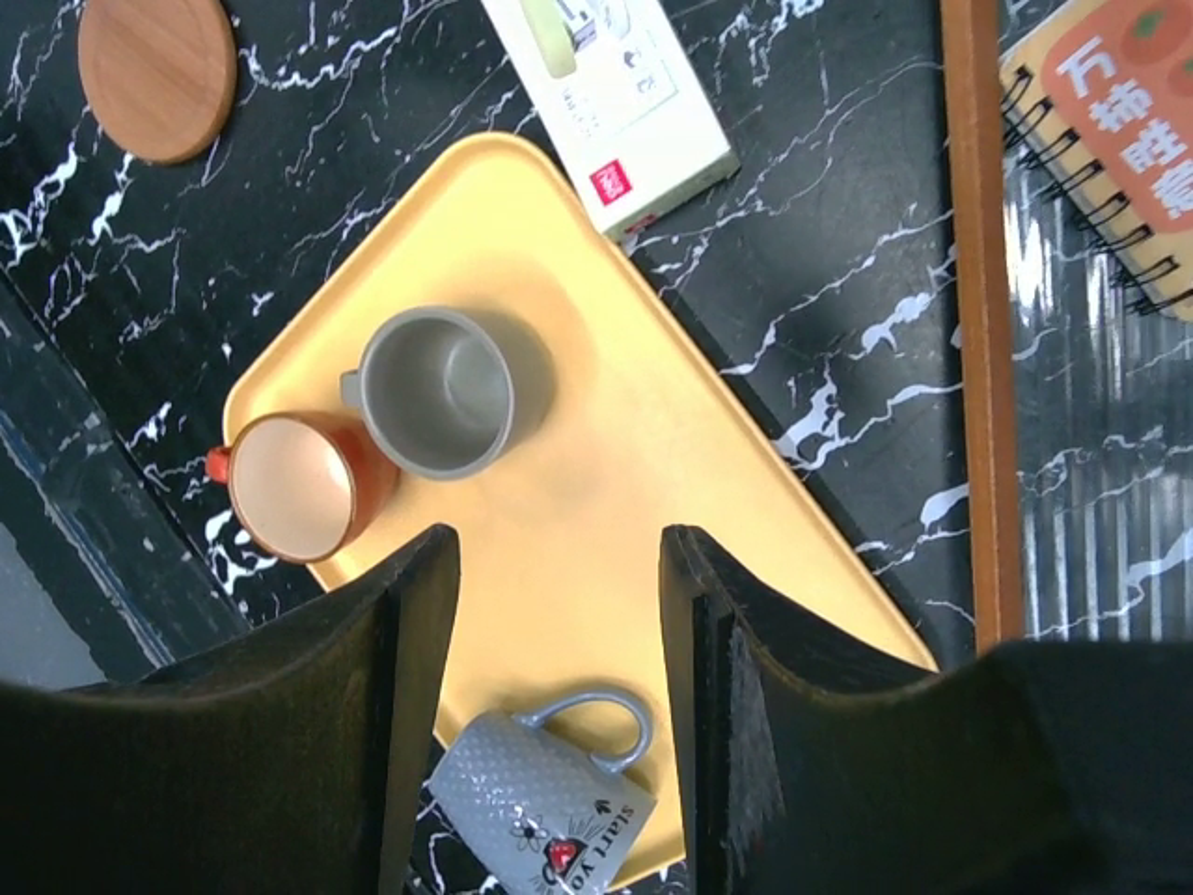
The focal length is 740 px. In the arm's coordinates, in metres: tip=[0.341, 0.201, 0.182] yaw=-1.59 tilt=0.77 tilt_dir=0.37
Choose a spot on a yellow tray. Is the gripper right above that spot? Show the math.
Yellow tray: pixel (644, 446)
Spot straight below the gripper: (700, 429)
Error right in the picture ≈ -0.024 m
Error up in the picture ≈ -0.008 m
Picture right, in the arm's axes = (cos(yaw), sin(yaw)) = (cos(-1.59), sin(-1.59)) = (-0.019, -1.000)
Picture up, in the arm's axes = (-sin(yaw), cos(yaw)) = (1.000, -0.019)
Move = error right × picture right + error up × picture up = -0.024 × (-0.019, -1.000) + (-0.008) × (1.000, -0.019) = (-0.008, 0.024) m
Target = tip + move = (0.341, 0.201) + (-0.008, 0.024) = (0.333, 0.225) m
Length of the move = √((-0.008)² + 0.024²) = 0.025 m
Lined up (within 0.02 m)? 0.025 ≥ 0.02, so no
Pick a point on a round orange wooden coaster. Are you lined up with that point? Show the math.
Round orange wooden coaster: pixel (155, 56)
Spot straight below the gripper: (700, 429)
Error right in the picture ≈ -0.259 m
Error up in the picture ≈ 0.162 m
Picture right, in the arm's axes = (cos(yaw), sin(yaw)) = (cos(-1.59), sin(-1.59)) = (-0.019, -1.000)
Picture up, in the arm's axes = (-sin(yaw), cos(yaw)) = (1.000, -0.019)
Move = error right × picture right + error up × picture up = -0.259 × (-0.019, -1.000) + 0.162 × (1.000, -0.019) = (0.167, 0.256) m
Target = tip + move = (0.341, 0.201) + (0.167, 0.256) = (0.508, 0.457) m
Length of the move = √(0.167² + 0.256²) = 0.306 m
Lined up (within 0.02 m)? 0.306 ≥ 0.02, so no
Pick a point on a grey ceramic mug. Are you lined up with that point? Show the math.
Grey ceramic mug: pixel (548, 812)
Spot straight below the gripper: (700, 429)
Error right in the picture ≈ -0.048 m
Error up in the picture ≈ -0.155 m
Picture right, in the arm's axes = (cos(yaw), sin(yaw)) = (cos(-1.59), sin(-1.59)) = (-0.019, -1.000)
Picture up, in the arm's axes = (-sin(yaw), cos(yaw)) = (1.000, -0.019)
Move = error right × picture right + error up × picture up = -0.048 × (-0.019, -1.000) + (-0.155) × (1.000, -0.019) = (-0.154, 0.051) m
Target = tip + move = (0.341, 0.201) + (-0.154, 0.051) = (0.187, 0.252) m
Length of the move = √((-0.154)² + 0.051²) = 0.162 m
Lined up (within 0.02 m)? 0.162 ≥ 0.02, so no
